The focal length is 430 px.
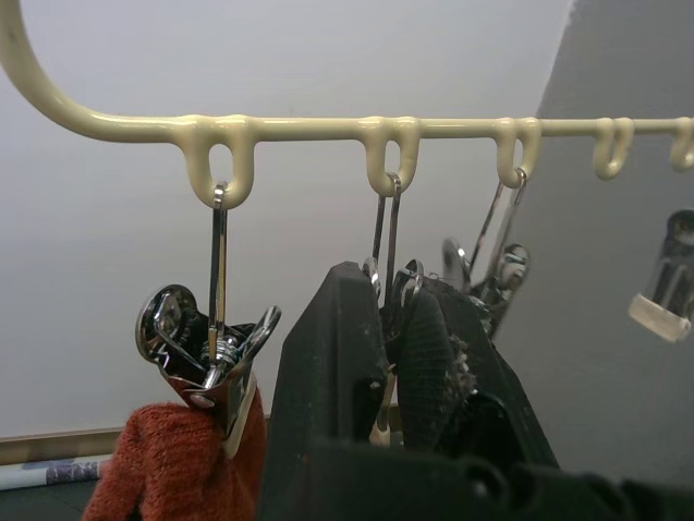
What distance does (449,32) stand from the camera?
63.6 centimetres

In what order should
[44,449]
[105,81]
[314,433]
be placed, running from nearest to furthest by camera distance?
[314,433] → [105,81] → [44,449]

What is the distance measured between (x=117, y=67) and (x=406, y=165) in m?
0.547

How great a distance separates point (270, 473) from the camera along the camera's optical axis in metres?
0.061

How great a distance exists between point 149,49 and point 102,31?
2.07 inches

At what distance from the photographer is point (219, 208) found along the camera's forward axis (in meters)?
0.127

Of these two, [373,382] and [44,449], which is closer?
[373,382]

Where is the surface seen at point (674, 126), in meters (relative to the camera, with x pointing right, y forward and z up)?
(0.153, 0.197, 0.062)

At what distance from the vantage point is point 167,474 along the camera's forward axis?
0.114 meters

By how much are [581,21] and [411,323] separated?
2.676 ft

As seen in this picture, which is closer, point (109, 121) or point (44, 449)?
point (109, 121)

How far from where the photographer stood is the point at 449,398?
2.57 inches

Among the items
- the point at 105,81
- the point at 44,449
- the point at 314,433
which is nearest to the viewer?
the point at 314,433

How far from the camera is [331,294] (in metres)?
0.080

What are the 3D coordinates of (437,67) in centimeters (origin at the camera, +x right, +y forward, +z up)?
(13.9, 65.5, 29.7)

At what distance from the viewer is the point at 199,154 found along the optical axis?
11.7 centimetres

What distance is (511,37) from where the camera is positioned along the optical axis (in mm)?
667

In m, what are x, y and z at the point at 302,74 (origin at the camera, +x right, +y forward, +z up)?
(-0.063, 0.603, 0.262)

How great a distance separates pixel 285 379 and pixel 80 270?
696mm

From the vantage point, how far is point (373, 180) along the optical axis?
0.443 feet

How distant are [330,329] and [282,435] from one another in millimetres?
18

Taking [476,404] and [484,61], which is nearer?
[476,404]

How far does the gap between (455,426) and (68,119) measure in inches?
4.43
